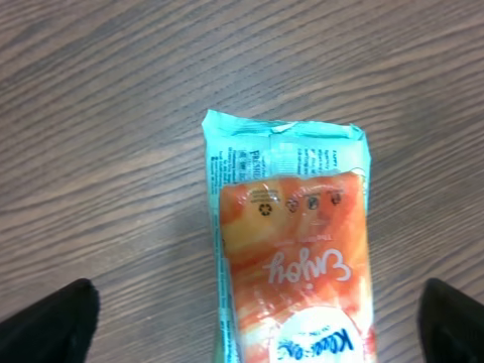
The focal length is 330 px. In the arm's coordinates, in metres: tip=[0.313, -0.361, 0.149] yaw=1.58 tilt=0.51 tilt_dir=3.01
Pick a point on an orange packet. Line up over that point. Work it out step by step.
Orange packet: at (293, 218)
Spot straight below the gripper: (246, 280)
Error right in the image ≈ 0.016 m
Error up in the image ≈ 0.022 m
Image right, in the arm's axes = (cos(yaw), sin(yaw)) = (cos(1.58), sin(1.58)) = (-0.009, 1.000)
Image up, in the arm's axes = (-sin(yaw), cos(yaw)) = (-1.000, -0.009)
Move = error right * image right + error up * image up = 0.016 * (-0.009, 1.000) + 0.022 * (-1.000, -0.009) = (-0.022, 0.016) m
Target = tip + move = (0.313, -0.361) + (-0.022, 0.016) = (0.291, -0.345) m
Length of the move = sqrt((-0.022)^2 + 0.016^2) = 0.027 m
Already lined up (within 0.02 m)? 0.027 >= 0.02, so no
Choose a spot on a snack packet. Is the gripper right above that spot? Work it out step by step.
Snack packet: at (259, 150)
Spot straight below the gripper: (246, 280)
Error right in the image ≈ 0.006 m
Error up in the image ≈ 0.050 m
Image right, in the arm's axes = (cos(yaw), sin(yaw)) = (cos(1.58), sin(1.58)) = (-0.009, 1.000)
Image up, in the arm's axes = (-sin(yaw), cos(yaw)) = (-1.000, -0.009)
Move = error right * image right + error up * image up = 0.006 * (-0.009, 1.000) + 0.050 * (-1.000, -0.009) = (-0.050, 0.006) m
Target = tip + move = (0.313, -0.361) + (-0.050, 0.006) = (0.263, -0.355) m
Length of the move = sqrt((-0.050)^2 + 0.006^2) = 0.050 m
Lined up (within 0.02 m)? 0.050 >= 0.02, so no
